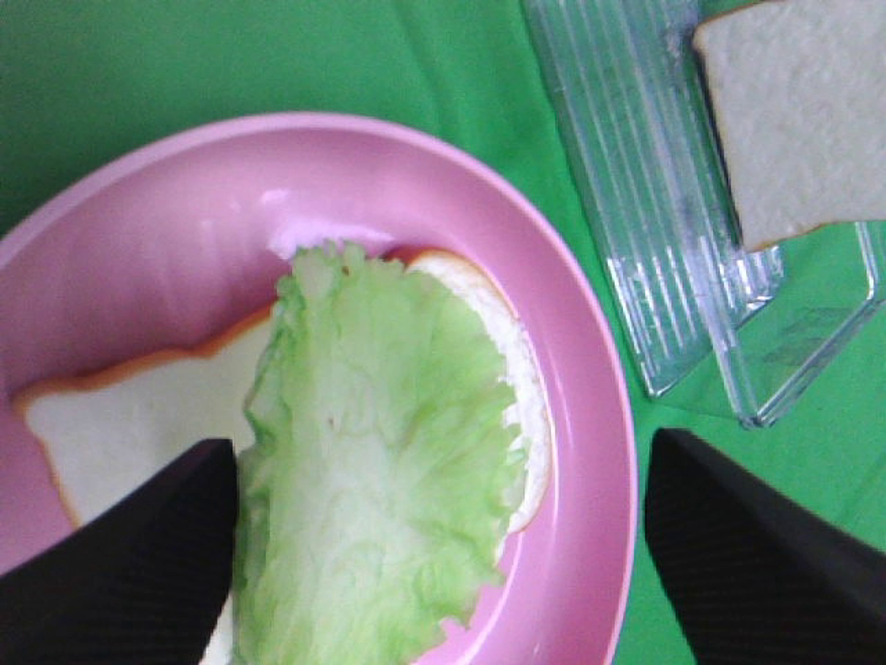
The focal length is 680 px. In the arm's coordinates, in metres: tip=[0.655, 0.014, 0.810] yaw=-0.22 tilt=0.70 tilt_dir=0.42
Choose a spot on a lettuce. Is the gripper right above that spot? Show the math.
Lettuce: pixel (380, 470)
Going straight down, the gripper lands at: (317, 440)
Gap right in the picture ≈ 0.018 m
Gap up in the picture ≈ -0.009 m
Picture right, in the arm's axes = (cos(yaw), sin(yaw)) = (cos(-0.22), sin(-0.22)) = (0.976, -0.218)
Picture up, in the arm's axes = (-sin(yaw), cos(yaw)) = (0.218, 0.976)
Move = gap right × picture right + gap up × picture up = 0.018 × (0.976, -0.218) + (-0.009) × (0.218, 0.976) = (0.016, -0.013) m
New position = tip + move = (0.655, 0.014) + (0.016, -0.013) = (0.671, 0.001) m
Length of the move = √(0.016² + (-0.013)²) = 0.021 m
Lined up (within 0.02 m)? 0.021 ≥ 0.02, so no
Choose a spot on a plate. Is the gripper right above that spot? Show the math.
Plate: pixel (168, 243)
Going straight down, the gripper lands at: (317, 440)
Gap right in the picture ≈ -0.029 m
Gap up in the picture ≈ 0.047 m
Picture right, in the arm's axes = (cos(yaw), sin(yaw)) = (cos(-0.22), sin(-0.22)) = (0.976, -0.218)
Picture up, in the arm's axes = (-sin(yaw), cos(yaw)) = (0.218, 0.976)
Move = gap right × picture right + gap up × picture up = -0.029 × (0.976, -0.218) + 0.047 × (0.218, 0.976) = (-0.018, 0.052) m
New position = tip + move = (0.655, 0.014) + (-0.018, 0.052) = (0.637, 0.066) m
Length of the move = √((-0.018)² + 0.052²) = 0.055 m
Lined up (within 0.02 m)? 0.055 ≥ 0.02, so no
